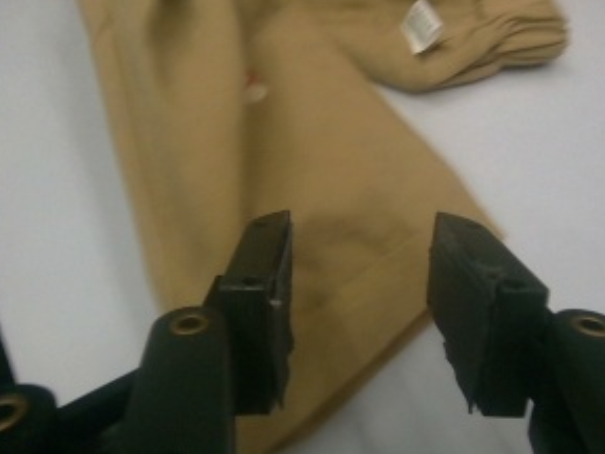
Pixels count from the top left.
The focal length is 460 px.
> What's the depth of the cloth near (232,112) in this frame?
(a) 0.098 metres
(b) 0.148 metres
(b) 0.148 metres
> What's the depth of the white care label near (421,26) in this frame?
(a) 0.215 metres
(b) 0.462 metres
(a) 0.215 metres
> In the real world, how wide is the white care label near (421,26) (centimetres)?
1.6 centimetres
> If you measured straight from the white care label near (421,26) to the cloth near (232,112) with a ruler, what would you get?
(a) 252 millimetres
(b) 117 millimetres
(b) 117 millimetres
